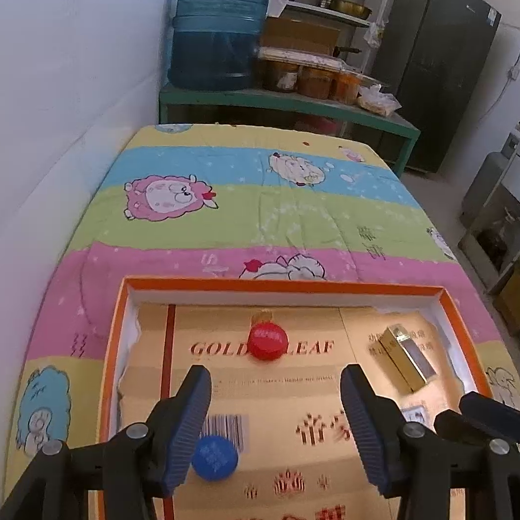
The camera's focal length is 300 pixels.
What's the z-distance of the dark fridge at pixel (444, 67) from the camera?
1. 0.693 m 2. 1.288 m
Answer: 2.
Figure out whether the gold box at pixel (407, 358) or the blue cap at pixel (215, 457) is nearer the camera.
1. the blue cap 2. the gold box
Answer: 1.
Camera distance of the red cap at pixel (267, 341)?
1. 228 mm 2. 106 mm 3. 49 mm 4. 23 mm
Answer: 1.
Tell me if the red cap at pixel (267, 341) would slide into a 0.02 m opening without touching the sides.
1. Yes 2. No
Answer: 2.
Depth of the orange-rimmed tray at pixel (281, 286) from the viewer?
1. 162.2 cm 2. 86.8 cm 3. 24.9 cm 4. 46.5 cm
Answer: 3.
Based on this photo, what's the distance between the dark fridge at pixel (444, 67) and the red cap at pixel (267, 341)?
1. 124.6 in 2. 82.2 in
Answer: 2.
